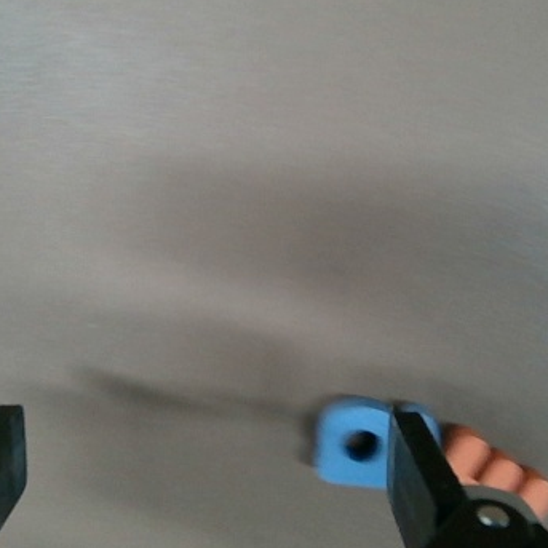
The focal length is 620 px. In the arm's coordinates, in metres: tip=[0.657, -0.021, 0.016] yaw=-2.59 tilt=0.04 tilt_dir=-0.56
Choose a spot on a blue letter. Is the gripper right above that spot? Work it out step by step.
Blue letter: at (353, 443)
Where the gripper would land: (213, 409)
Offset right in the picture ≈ 0.041 m
Offset up in the picture ≈ -0.009 m
Picture right, in the arm's axes = (cos(yaw), sin(yaw)) = (cos(-2.59), sin(-2.59)) = (-0.852, -0.524)
Picture up, in the arm's axes = (-sin(yaw), cos(yaw)) = (0.524, -0.852)
Move = offset right × picture right + offset up × picture up = 0.041 × (-0.852, -0.524) + (-0.009) × (0.524, -0.852) = (-0.040, -0.014) m
Goal = tip + move = (0.657, -0.021) + (-0.040, -0.014) = (0.617, -0.035) m
Distance to move = √((-0.040)² + (-0.014)²) = 0.042 m
Lined up (within 0.02 m)? 0.042 ≥ 0.02, so no
